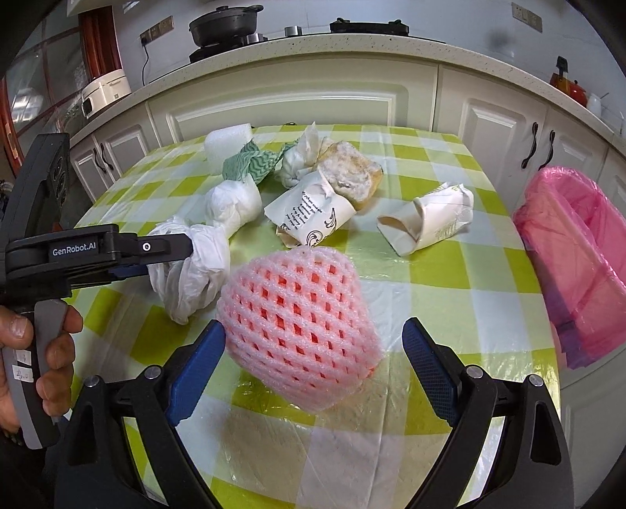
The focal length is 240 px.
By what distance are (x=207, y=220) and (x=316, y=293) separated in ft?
0.507

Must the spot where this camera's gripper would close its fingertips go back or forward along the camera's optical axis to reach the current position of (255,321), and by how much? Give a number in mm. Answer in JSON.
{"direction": "back", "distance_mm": 22}

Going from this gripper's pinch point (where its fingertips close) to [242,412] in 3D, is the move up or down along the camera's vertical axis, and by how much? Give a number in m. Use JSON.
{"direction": "down", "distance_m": 0.063}

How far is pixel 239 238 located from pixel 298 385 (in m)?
0.166

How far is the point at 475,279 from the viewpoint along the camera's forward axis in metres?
0.176

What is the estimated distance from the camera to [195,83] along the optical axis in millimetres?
409

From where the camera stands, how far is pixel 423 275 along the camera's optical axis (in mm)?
185

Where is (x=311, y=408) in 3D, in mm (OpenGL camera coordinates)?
(-2, -81, -114)

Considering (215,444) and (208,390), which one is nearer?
(215,444)

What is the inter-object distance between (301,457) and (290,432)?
18mm

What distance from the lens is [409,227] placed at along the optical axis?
7.84 inches

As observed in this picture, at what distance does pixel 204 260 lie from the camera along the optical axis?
156 mm

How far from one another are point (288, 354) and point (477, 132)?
0.564 meters

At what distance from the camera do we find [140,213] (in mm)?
303

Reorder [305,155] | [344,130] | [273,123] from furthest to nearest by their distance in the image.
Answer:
[273,123] > [344,130] > [305,155]

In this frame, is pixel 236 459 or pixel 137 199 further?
pixel 137 199

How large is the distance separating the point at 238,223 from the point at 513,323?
0.866 ft

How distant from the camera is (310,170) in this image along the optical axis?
255 millimetres

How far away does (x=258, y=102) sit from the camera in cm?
44.9

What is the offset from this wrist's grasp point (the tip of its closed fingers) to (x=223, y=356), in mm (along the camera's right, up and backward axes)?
(-66, -33, -26)

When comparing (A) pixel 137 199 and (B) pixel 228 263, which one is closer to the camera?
(B) pixel 228 263

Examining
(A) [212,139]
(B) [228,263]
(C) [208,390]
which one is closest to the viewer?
(C) [208,390]

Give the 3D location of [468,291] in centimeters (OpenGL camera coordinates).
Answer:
(12.8, -2.7, -17.0)

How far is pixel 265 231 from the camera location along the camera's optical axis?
0.776 feet

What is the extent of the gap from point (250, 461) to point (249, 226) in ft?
0.697

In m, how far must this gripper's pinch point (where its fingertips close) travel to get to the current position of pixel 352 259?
0.089

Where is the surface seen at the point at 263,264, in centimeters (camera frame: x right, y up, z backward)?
(-2.5, -0.3, -11.8)
